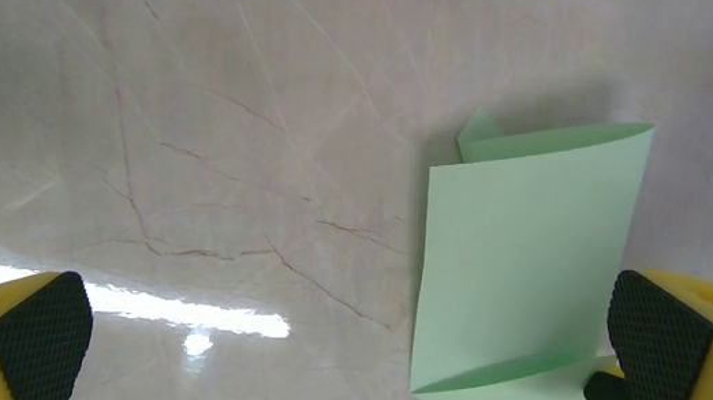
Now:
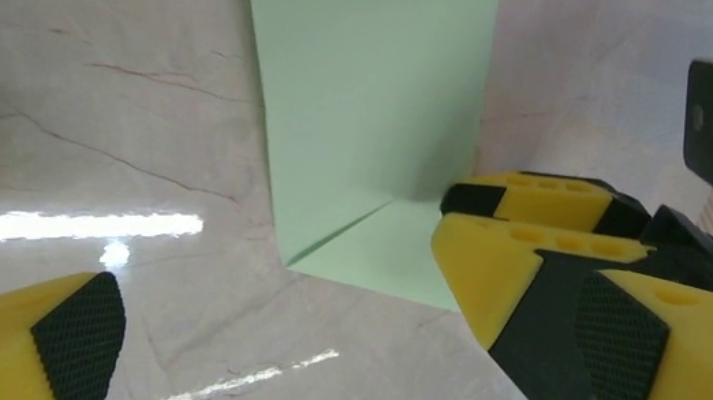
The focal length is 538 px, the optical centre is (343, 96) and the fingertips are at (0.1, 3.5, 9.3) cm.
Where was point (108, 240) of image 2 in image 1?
[303, 346]
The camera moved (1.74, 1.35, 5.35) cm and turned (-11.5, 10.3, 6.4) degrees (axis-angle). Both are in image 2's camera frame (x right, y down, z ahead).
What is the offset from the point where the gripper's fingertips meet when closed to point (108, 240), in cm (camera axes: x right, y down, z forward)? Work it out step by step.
Match in image 1: (303, 346)
Lens distortion: small
Without the rotation = (303, 346) rotated by (11.5, -10.3, -6.4) degrees = (231, 237)
Disparity in x = 231 - 108 = 123 px
Pixels from centre = 231 - 343 = -112 px
Depth = (focal length * move right - pixels from centre * move ahead) / disparity = (538 * 1.74 - (-112) * 5.35) / 123 = (936.12 - (-599.2)) / 123 = 1535.32 / 123 = 12.5 cm
Right of the camera = (x - centre x) * depth / focal length = (108 - 343) * 12.5 / 538 = -5.5 cm
Down from the camera = (y - centre y) * depth / focal length = (240 - 96) * 12.5 / 538 = 3.3 cm
From the fingertips = (right, down, depth) - fingertips = (-5.5, 3.3, 12.5) - (0.1, 3.5, 9.3) = (-5.6, -0.2, 3.2) cm
Between the fingers? no
